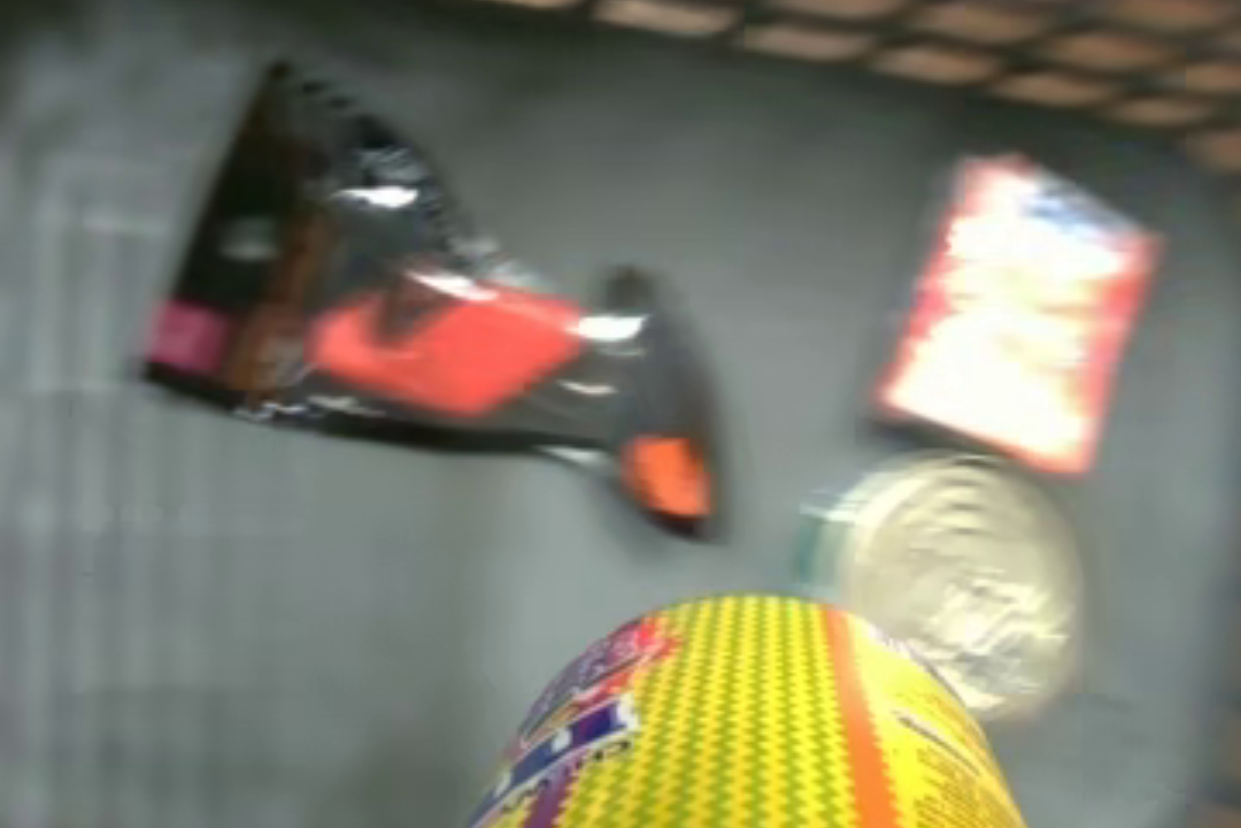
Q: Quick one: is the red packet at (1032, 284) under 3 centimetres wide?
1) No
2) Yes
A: 1
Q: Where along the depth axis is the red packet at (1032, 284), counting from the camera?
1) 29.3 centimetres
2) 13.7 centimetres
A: 1
